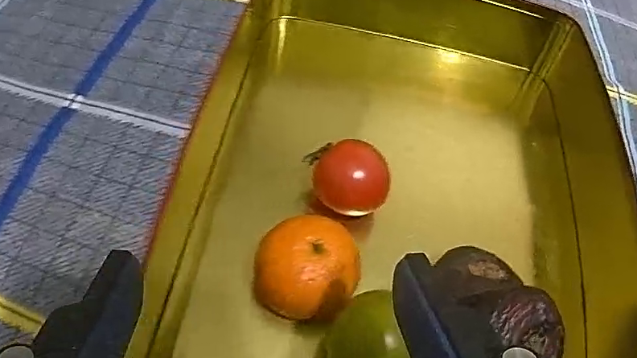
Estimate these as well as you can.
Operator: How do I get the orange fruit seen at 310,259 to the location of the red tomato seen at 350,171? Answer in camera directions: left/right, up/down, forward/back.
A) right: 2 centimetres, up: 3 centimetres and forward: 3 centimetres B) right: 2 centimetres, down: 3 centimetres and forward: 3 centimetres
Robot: A) right: 2 centimetres, up: 3 centimetres and forward: 3 centimetres
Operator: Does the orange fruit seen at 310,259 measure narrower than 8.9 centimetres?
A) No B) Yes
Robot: B) Yes
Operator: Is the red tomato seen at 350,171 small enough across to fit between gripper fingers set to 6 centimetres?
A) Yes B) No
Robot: A) Yes
